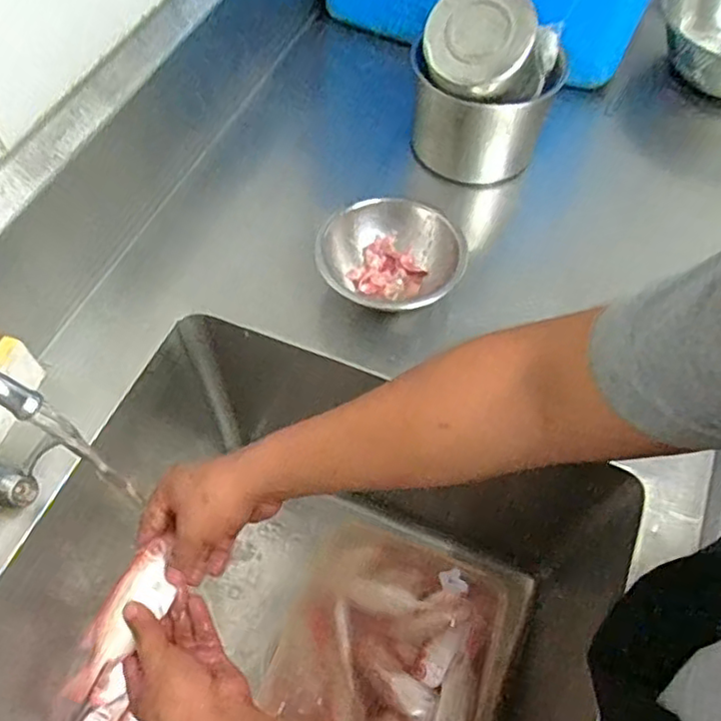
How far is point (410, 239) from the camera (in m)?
0.65
